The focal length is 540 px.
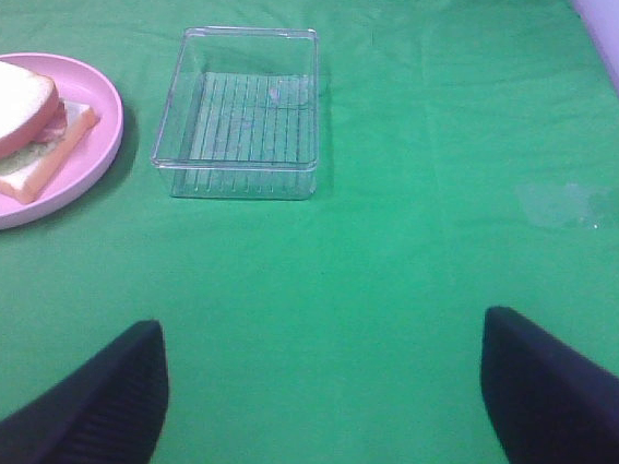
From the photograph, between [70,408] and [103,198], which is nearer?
[70,408]

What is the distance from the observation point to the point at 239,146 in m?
0.50

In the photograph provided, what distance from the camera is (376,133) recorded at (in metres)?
0.52

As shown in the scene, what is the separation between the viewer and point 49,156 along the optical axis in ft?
1.51

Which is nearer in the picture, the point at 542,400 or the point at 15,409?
the point at 542,400

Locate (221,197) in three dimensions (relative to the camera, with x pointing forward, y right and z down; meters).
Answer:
(0.460, -0.074, -0.030)

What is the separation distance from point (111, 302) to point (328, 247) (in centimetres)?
16.6

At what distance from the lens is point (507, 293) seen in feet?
1.36

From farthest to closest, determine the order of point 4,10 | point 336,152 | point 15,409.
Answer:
point 4,10 > point 336,152 > point 15,409

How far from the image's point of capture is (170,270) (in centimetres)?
41.8

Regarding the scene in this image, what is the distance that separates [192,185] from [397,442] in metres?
0.25

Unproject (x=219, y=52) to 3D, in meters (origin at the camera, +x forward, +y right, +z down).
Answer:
(0.568, -0.094, -0.188)

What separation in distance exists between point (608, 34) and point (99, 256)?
1.936 feet

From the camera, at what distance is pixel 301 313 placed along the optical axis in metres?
0.40

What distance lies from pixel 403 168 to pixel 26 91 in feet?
1.08

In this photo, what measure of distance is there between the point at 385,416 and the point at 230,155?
0.853 ft

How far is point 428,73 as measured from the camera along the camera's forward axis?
577 millimetres

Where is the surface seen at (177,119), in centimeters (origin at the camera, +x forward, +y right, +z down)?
(50.4, -12.2, -10.4)

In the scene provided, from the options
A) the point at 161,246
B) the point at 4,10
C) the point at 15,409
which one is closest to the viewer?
the point at 15,409

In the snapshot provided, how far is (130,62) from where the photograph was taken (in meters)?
0.57

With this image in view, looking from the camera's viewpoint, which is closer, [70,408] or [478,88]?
[70,408]

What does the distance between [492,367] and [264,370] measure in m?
0.27

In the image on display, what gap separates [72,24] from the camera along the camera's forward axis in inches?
24.06
